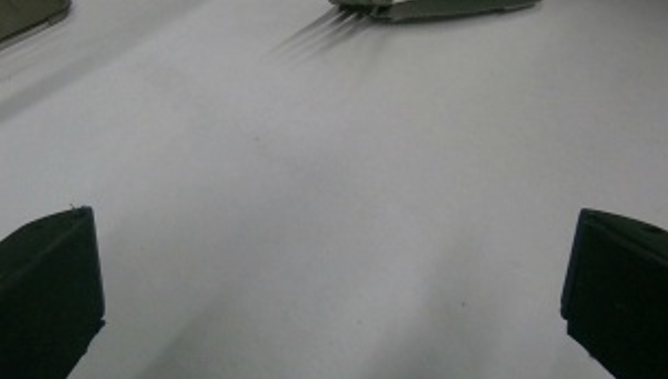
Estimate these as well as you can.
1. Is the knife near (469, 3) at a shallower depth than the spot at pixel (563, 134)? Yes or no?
No.
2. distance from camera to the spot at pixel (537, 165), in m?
About 0.176 metres.
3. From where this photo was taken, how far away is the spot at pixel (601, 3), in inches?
About 10.0 inches.
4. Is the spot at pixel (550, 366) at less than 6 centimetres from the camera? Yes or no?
No.
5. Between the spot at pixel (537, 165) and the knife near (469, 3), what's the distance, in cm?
About 9.5 centimetres.
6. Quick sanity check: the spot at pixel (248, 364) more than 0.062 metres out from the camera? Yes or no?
Yes.
